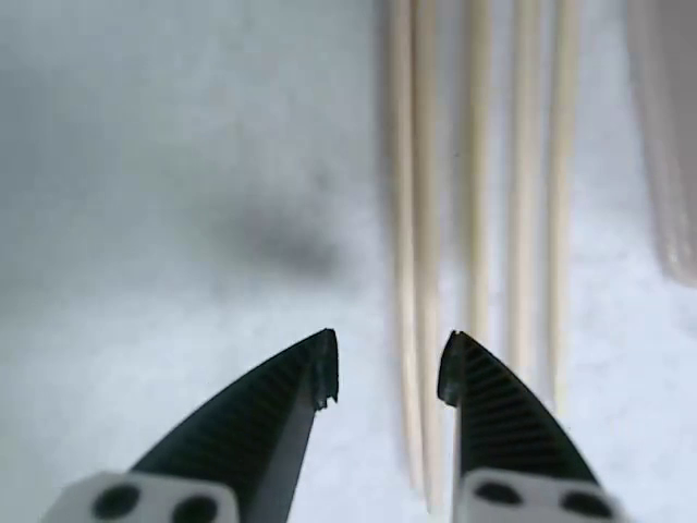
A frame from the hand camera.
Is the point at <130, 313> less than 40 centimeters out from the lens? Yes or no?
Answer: yes
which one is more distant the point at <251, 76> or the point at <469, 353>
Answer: I think the point at <251, 76>.
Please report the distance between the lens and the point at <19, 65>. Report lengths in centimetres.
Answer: Maybe 12.9 centimeters.
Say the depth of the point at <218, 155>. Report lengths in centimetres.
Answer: I'd estimate 14.5 centimeters.
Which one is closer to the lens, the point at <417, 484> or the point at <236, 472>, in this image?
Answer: The point at <236, 472>.
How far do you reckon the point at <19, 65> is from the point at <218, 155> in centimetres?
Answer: That's roughly 5.5 centimeters.
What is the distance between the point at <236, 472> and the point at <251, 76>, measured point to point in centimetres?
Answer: About 10.6 centimeters.
